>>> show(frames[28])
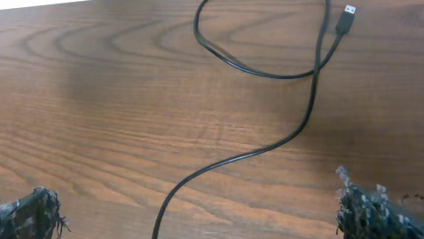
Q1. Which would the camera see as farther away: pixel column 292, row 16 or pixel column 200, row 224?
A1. Farther: pixel column 292, row 16

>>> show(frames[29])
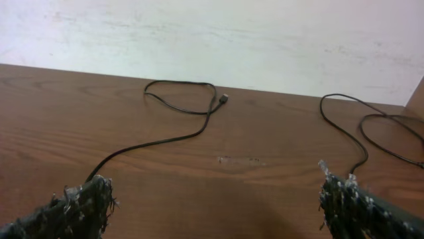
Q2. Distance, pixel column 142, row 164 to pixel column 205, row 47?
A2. Approximately 361 mm.

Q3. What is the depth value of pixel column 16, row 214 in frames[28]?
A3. Looks like 76 mm.

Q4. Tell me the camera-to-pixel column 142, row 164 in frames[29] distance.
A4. It's roughly 334 mm from the lens.

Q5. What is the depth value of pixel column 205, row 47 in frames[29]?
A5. 565 mm or so.

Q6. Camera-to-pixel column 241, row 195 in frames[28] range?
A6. 313 mm.

